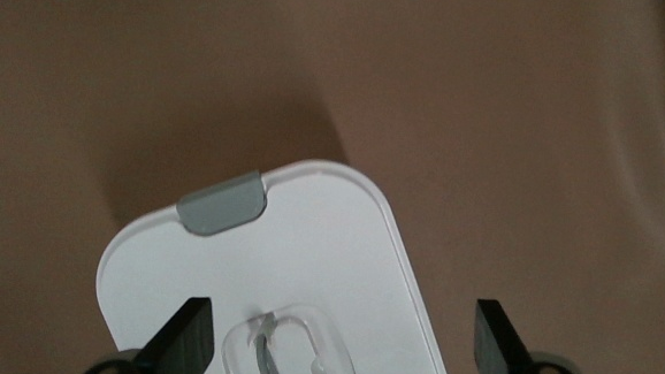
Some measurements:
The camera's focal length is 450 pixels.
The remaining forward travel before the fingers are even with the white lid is 178 millimeters.
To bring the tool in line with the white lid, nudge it left.
